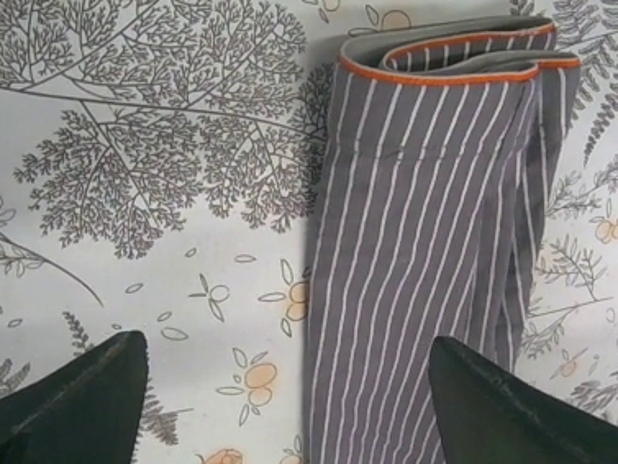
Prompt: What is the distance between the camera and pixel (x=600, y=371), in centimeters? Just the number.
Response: 33.9

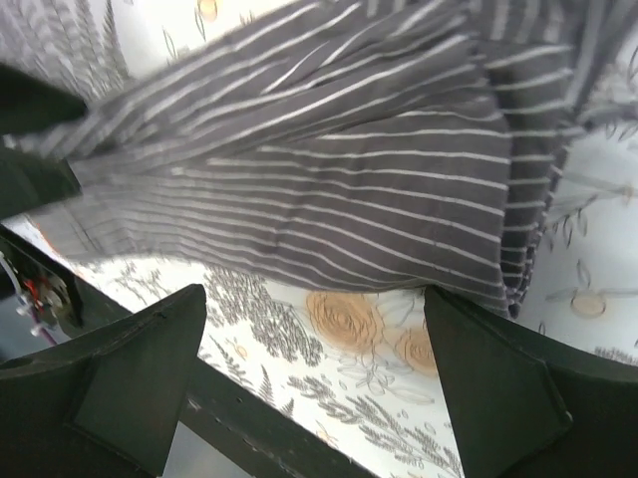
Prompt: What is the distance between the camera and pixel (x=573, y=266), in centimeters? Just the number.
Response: 12.0

